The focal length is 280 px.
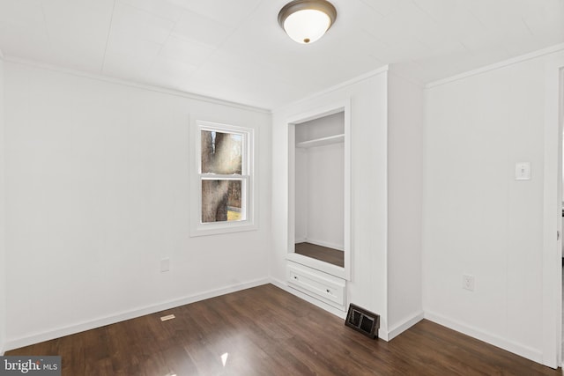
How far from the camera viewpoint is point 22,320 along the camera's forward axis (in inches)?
91.6

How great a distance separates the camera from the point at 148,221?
2.94 metres

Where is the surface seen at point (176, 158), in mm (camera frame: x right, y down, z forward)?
(-1161, -330, 3109)

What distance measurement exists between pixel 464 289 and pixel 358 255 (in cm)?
99

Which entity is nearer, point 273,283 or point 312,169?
point 273,283

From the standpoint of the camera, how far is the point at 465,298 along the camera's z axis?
2570mm

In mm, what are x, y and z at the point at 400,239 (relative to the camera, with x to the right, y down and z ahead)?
(1094, 472, 2604)

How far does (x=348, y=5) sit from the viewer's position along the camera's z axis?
1595mm

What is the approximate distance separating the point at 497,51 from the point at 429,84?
680 millimetres

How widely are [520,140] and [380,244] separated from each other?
4.54ft

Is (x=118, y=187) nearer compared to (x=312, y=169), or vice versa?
(x=118, y=187)

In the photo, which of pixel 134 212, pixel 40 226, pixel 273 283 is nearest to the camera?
pixel 40 226

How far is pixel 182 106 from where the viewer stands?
3.15 metres

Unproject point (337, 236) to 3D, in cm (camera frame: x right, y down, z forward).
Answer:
(89, 77, 450)

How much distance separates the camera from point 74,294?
254 cm

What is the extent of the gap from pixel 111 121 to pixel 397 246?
2952 mm

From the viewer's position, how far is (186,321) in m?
2.77

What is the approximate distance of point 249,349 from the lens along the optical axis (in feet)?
7.58

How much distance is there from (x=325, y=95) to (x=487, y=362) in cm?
272

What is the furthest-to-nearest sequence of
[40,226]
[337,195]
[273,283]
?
[337,195] > [273,283] > [40,226]

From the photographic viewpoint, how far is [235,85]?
9.55ft

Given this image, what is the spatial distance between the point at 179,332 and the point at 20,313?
127 cm

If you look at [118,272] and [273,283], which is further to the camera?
[273,283]
